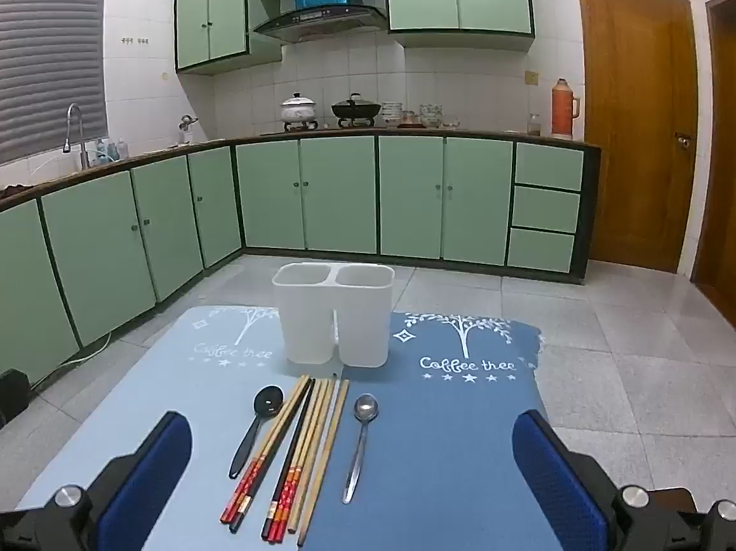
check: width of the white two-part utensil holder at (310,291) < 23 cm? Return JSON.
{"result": true}
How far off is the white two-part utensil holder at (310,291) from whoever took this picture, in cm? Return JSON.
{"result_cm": 47.3}
